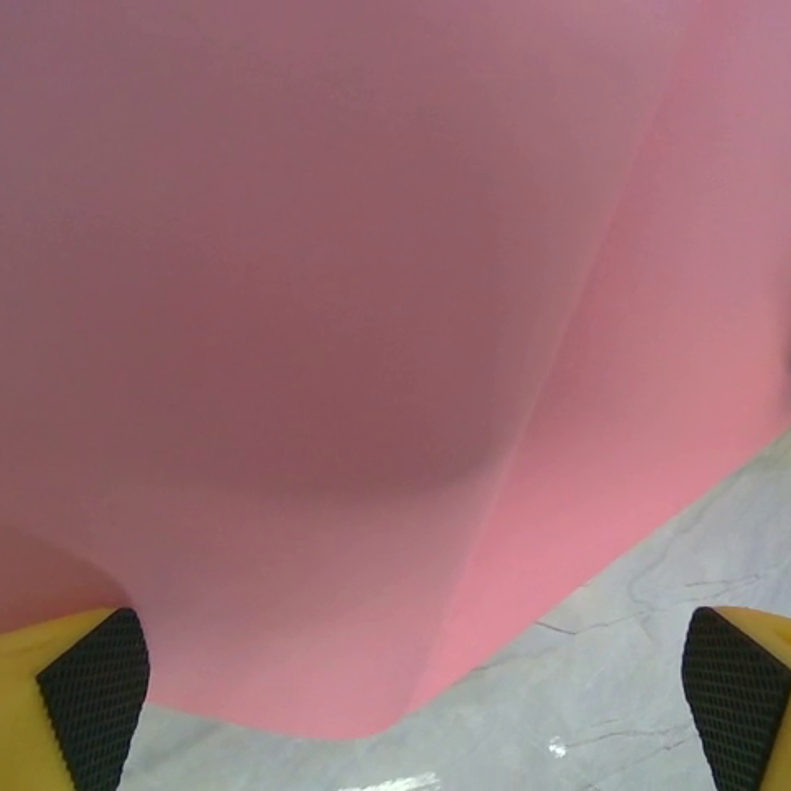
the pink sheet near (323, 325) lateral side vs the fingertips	Left.
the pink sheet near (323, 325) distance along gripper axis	2.4 cm.
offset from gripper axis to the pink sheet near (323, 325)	Left by 1.3 cm; up by 3.9 cm.
